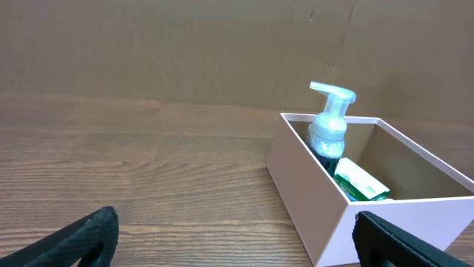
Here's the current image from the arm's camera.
How much farther forward along the approach axis is the box located at [430, 211] than the fingertips, in cm? Roughly is fine. Say it as you would aloud.
Answer: Eleven centimetres.
How much farther forward along the approach axis is the bottle located at [328, 127] than the fingertips, in cm? Roughly is fine. Say it as you would aloud.
Answer: Twenty centimetres.
Give the horizontal offset in the image from the fingertips to the bottle located at [328, 127]. In cm, please. Roughly is fine. Say it as you would aloud.
Answer: Eleven centimetres right.
Left or right: where is the box located at [430, 211] relative to the jaws?
Answer: Right.
